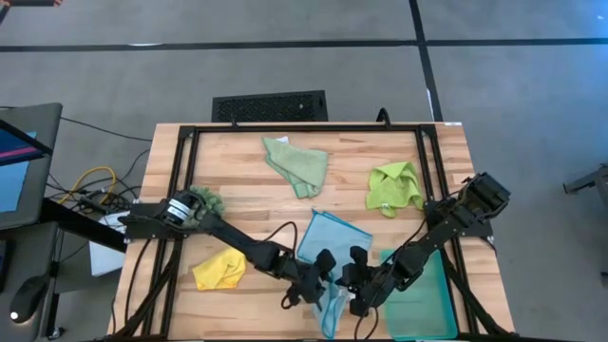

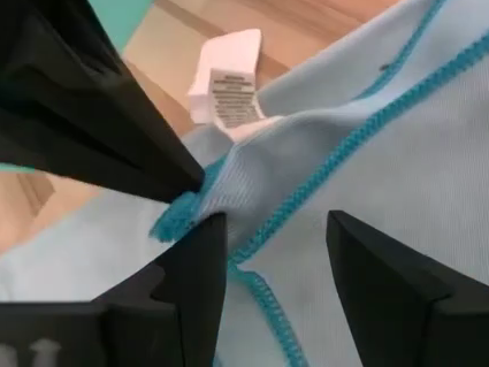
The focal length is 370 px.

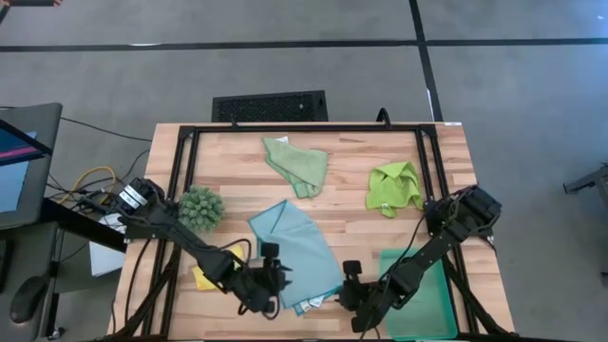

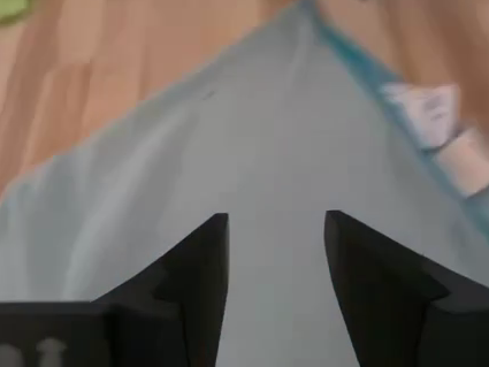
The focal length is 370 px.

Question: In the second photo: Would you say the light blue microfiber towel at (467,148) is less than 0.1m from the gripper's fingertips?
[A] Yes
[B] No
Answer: [A] Yes

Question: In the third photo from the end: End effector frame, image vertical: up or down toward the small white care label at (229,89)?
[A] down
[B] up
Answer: [B] up

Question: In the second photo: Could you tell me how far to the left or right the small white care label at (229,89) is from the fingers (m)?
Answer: 0.015m left

